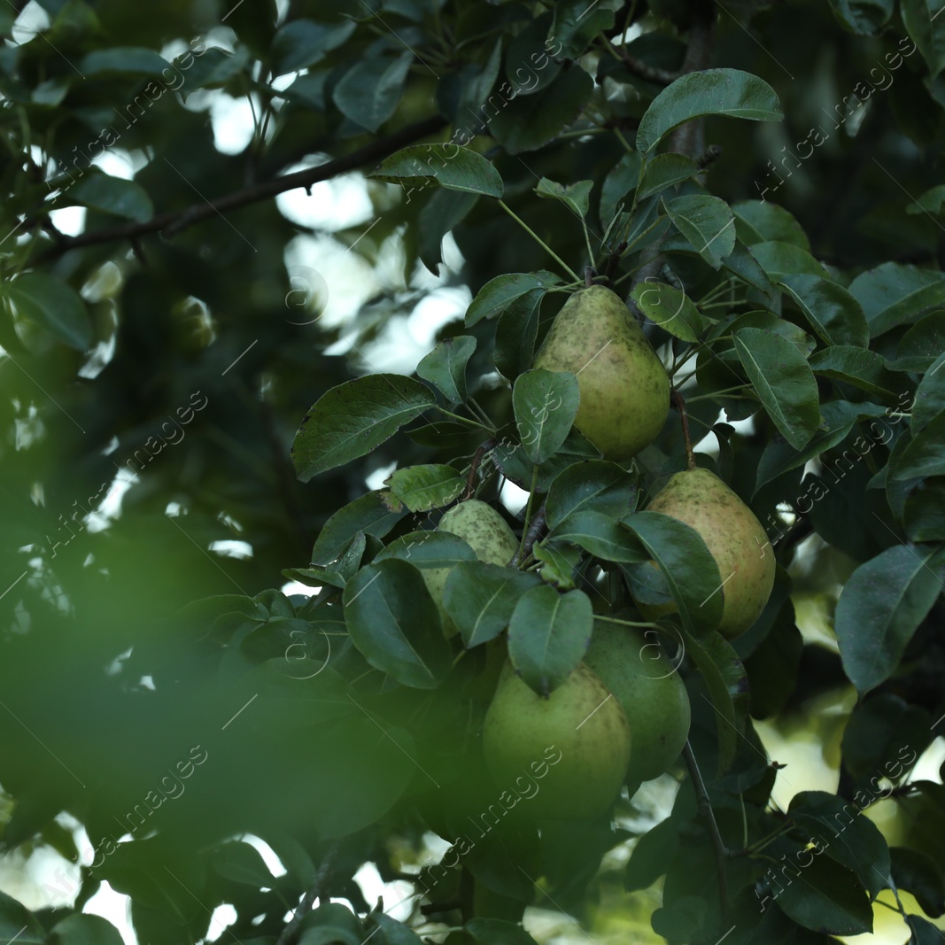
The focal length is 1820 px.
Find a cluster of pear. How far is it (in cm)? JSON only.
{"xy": [619, 661], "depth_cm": 79.2}
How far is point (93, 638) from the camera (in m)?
0.758
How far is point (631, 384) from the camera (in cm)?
80.7
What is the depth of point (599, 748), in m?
0.742
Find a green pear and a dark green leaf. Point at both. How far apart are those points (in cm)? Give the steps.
Green pear: pixel (608, 371), depth ≈ 80.2 cm
Dark green leaf: pixel (708, 102), depth ≈ 82.5 cm
Offset across the image ≈ 13.2 cm
Depth offset = 82.5 − 80.2 = 2.3 cm
Distance = √(offset across the image² + depth offset²) = √(13.2² + 2.3²) = 13.4 cm
